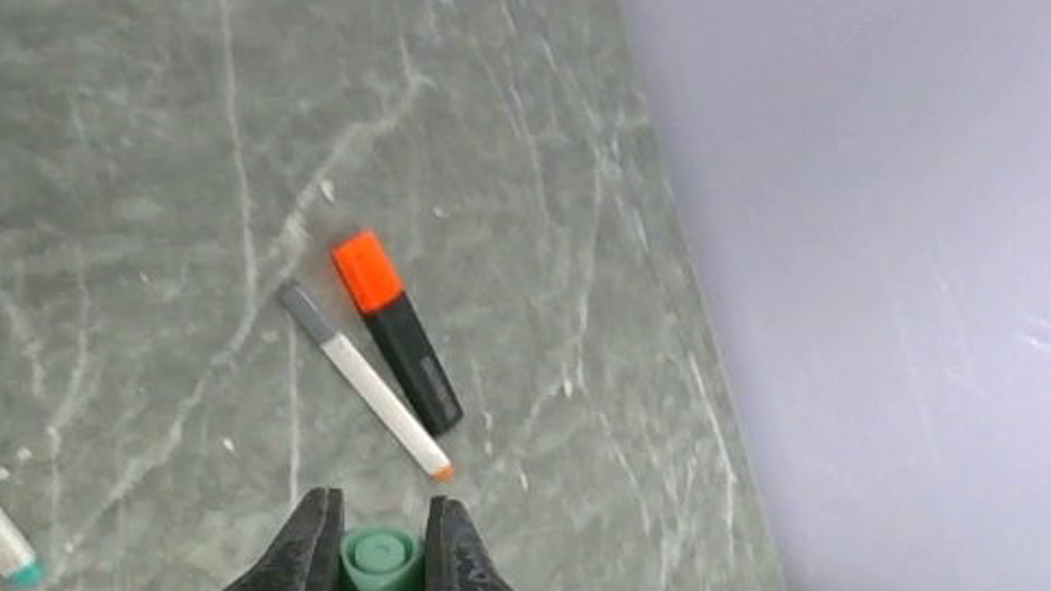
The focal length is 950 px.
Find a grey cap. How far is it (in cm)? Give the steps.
Position in the image: (304, 310)
Endpoints: (284, 285), (327, 339)
Apparent size = √((327 − 284)² + (339 − 285)²) = 69 px
Real size ≈ 3.1 cm
Distance from the camera = focal length × real size ÷ apparent size = 950 × 3.1 ÷ 69 = 42.7 cm
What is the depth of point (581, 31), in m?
0.656
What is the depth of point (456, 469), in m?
0.485
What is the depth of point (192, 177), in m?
0.404
